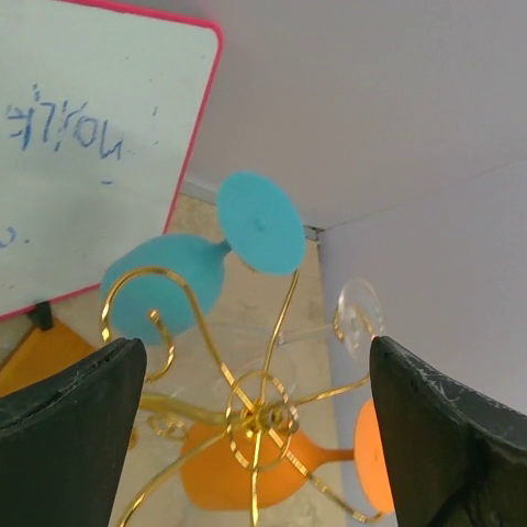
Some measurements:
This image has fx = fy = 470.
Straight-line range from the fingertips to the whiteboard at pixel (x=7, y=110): 11.7 in.
